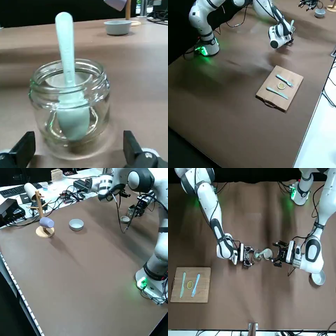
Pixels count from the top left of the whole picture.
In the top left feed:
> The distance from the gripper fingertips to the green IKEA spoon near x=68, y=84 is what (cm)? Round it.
5 centimetres
